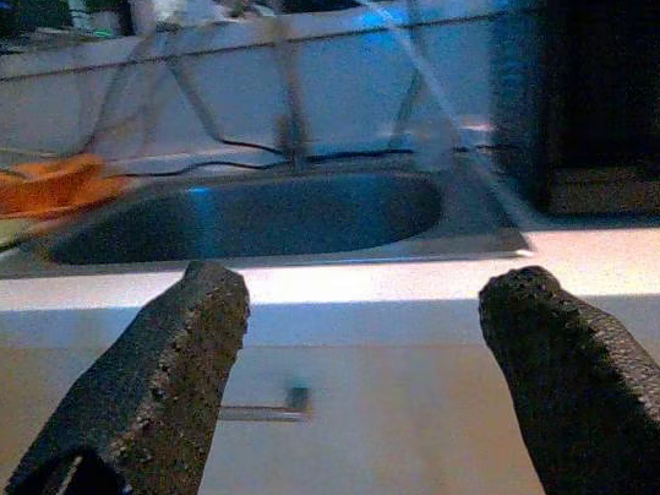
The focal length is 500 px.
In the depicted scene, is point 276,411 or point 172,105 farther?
point 172,105

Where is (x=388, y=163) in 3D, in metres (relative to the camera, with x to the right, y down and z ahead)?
(0.090, -0.129, 0.756)

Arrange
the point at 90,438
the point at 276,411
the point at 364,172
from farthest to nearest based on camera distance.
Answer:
the point at 364,172
the point at 276,411
the point at 90,438

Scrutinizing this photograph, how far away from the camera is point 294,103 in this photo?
0.78 m

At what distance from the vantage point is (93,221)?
657 millimetres

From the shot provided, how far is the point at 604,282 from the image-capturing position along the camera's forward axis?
32.0cm

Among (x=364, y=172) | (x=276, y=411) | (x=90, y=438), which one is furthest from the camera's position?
(x=364, y=172)

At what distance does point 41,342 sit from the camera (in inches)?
15.28

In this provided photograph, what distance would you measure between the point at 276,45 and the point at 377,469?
0.63 metres

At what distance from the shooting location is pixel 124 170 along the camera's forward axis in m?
0.90

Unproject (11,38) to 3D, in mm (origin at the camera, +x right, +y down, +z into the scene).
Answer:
(-547, -359, 840)

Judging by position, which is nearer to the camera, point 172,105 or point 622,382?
point 622,382

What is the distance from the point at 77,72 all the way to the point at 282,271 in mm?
680

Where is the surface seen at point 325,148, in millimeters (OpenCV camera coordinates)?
(-8, -168, 835)

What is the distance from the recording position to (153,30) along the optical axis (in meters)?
0.80

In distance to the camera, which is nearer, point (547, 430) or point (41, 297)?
point (547, 430)

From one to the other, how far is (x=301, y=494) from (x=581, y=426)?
39.7 cm

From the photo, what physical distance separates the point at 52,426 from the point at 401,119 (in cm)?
78.6

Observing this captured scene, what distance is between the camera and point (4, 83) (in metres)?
0.87

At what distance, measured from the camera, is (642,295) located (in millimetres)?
303

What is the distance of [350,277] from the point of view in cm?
36.9

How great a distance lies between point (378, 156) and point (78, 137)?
54.5 cm

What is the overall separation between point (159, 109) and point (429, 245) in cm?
62.1
